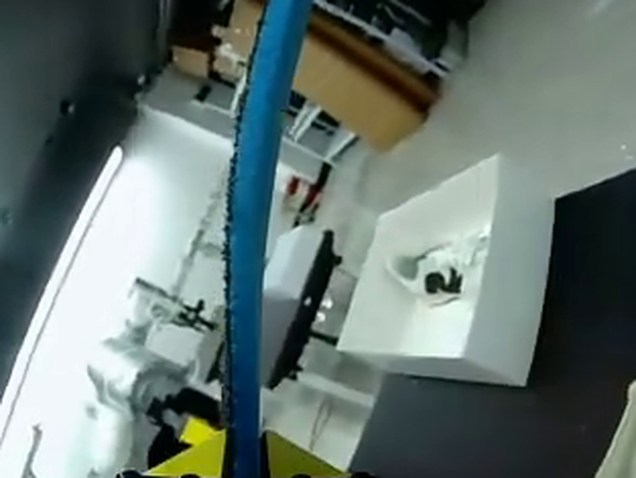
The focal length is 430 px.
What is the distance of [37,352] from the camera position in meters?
3.89

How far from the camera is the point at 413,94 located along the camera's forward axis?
3.39 metres

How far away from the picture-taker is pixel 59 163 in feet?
14.26

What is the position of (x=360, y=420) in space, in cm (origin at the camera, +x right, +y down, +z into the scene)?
(26.8, 101.9, 230.1)

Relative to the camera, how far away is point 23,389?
12.199ft

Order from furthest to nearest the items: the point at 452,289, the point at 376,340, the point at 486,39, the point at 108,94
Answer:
the point at 108,94 > the point at 486,39 > the point at 376,340 > the point at 452,289

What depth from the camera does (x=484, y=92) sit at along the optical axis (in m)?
2.60

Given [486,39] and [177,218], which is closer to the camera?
[486,39]

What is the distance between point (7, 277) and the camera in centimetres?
388.1

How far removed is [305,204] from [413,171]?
2.30 metres

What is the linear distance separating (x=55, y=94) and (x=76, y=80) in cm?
39.3

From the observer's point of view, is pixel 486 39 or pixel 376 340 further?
pixel 486 39

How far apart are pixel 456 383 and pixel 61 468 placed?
474.3 cm

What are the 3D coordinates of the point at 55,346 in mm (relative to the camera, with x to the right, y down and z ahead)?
(-2851, 1151, 3979)

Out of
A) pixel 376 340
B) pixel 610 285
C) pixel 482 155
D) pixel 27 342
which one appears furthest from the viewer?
pixel 27 342

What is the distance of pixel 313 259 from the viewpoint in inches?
71.21

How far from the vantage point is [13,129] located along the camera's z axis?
10.915 ft

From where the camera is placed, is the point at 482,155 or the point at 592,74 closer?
the point at 592,74

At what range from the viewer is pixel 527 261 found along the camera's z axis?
0.57m

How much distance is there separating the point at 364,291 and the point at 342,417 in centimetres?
191.3

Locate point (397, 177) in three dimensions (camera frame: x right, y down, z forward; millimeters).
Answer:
(649, -498, 3448)

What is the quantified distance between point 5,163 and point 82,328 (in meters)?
1.99

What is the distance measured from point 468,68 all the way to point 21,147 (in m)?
4.26
